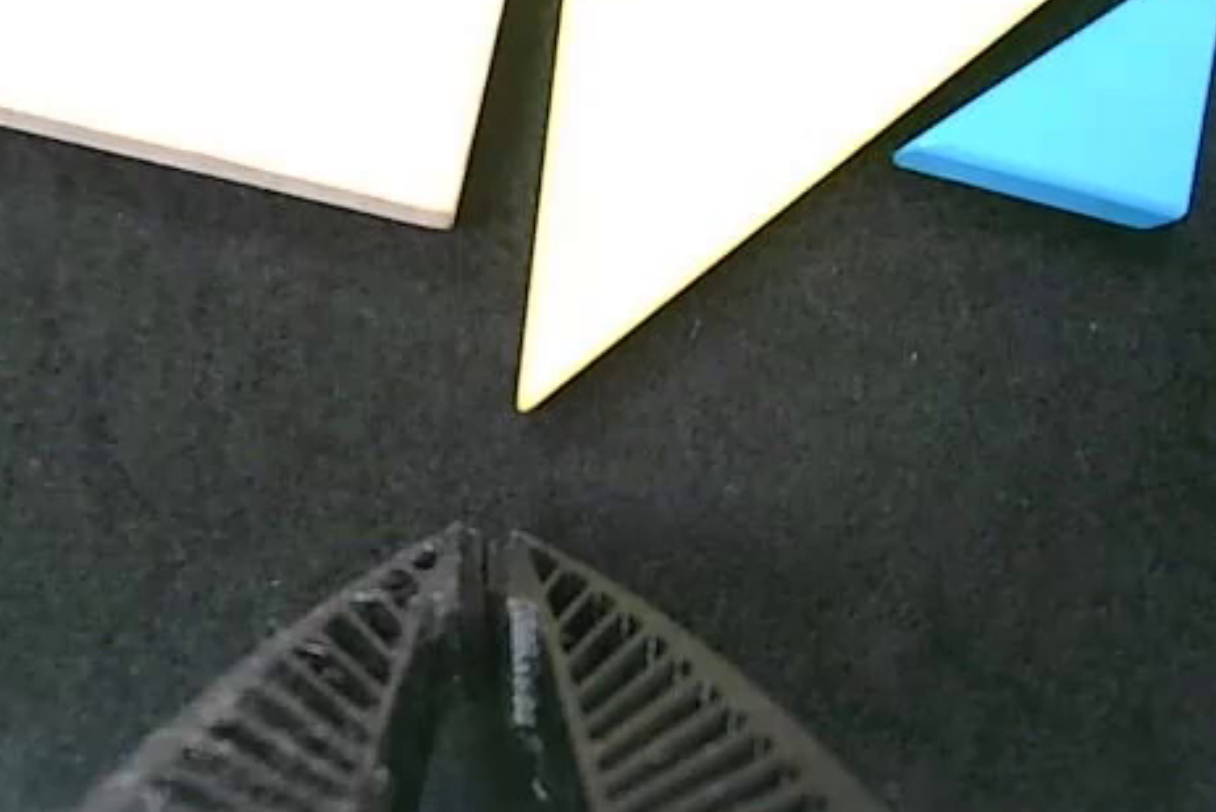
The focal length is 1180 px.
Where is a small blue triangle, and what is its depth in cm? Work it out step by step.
Position in the image: (1091, 132)
Edges: (1059, 47), (1172, 221)
Size in pixels = √((1172 - 1059)² + (221 - 47)²) = 207 px
Physical size ≈ 2.4 cm
Depth = focal length · physical size / size in pixels = 1180 · 2.4 / 207 = 13.7 cm
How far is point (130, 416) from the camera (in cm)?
13.3
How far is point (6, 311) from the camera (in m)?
0.132
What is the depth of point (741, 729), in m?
0.098
